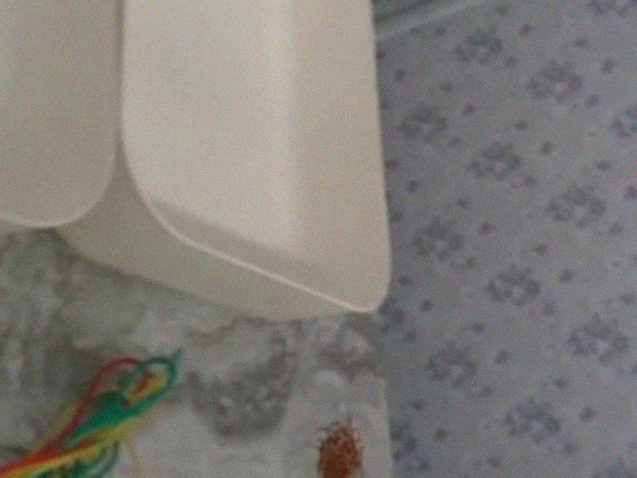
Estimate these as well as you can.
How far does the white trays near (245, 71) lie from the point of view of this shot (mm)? 649 mm
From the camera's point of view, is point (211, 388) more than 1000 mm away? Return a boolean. false
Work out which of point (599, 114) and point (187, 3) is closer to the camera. point (187, 3)
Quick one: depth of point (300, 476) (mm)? 596 mm
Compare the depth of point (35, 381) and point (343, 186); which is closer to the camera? point (35, 381)
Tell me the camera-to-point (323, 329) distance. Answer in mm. 666 mm
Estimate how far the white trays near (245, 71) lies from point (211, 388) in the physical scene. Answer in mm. 239 mm
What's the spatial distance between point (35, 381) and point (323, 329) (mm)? 276 mm
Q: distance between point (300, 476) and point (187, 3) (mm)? 328 mm
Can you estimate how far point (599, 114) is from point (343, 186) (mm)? 262 mm
